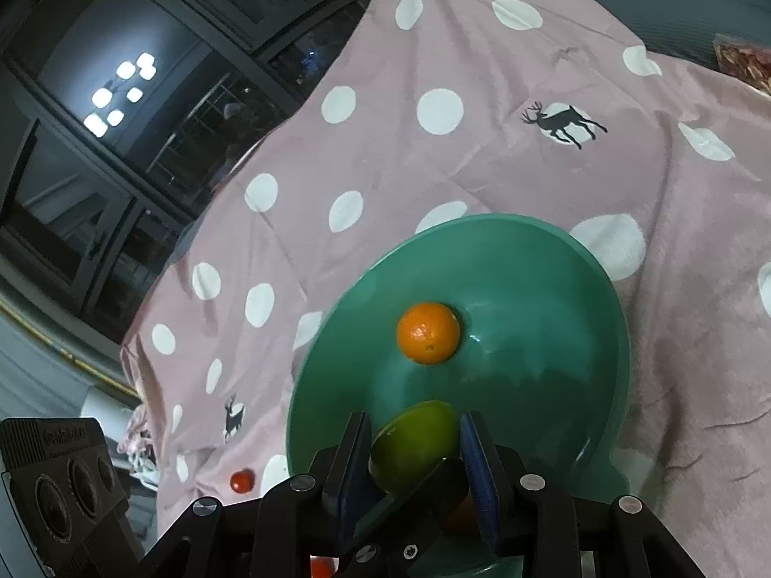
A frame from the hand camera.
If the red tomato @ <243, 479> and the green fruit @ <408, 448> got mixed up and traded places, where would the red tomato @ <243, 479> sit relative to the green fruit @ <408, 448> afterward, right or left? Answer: right
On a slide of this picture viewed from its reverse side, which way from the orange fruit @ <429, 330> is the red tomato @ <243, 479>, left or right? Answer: right
